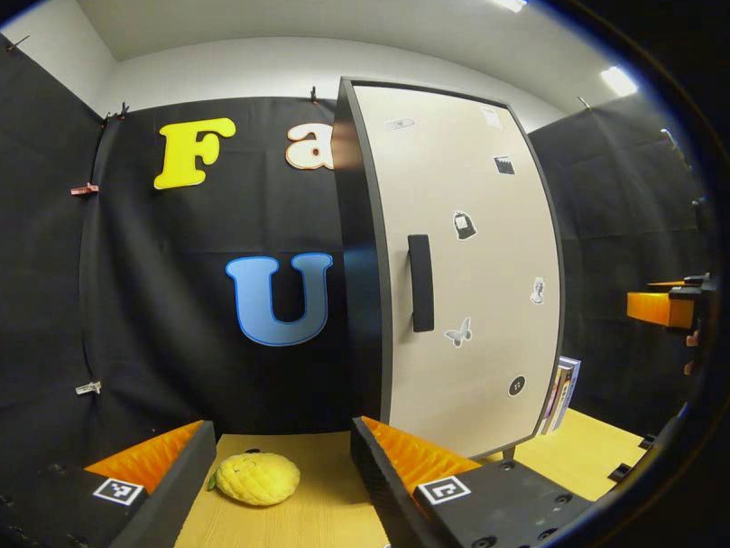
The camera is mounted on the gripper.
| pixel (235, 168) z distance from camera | 31 inches |
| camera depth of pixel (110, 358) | 22 inches |
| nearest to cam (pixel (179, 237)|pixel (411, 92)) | pixel (411, 92) |
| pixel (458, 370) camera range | 18 inches |
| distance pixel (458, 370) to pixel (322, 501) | 17 inches |
